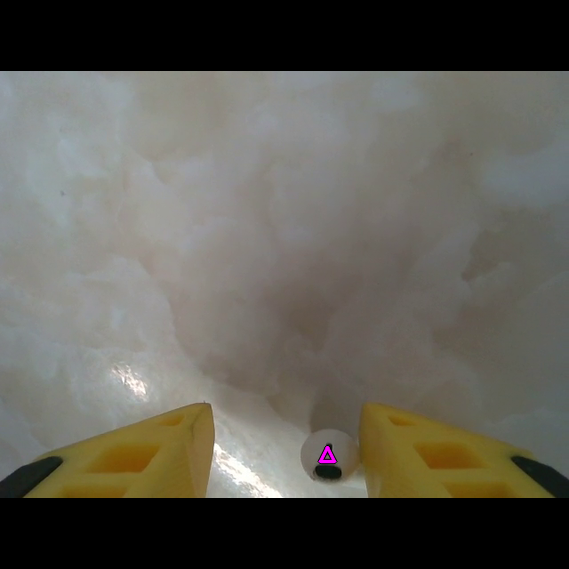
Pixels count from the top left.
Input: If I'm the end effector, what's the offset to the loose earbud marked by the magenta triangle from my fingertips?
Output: right: 0.010 m; down: 0.003 m; back: 0.008 m
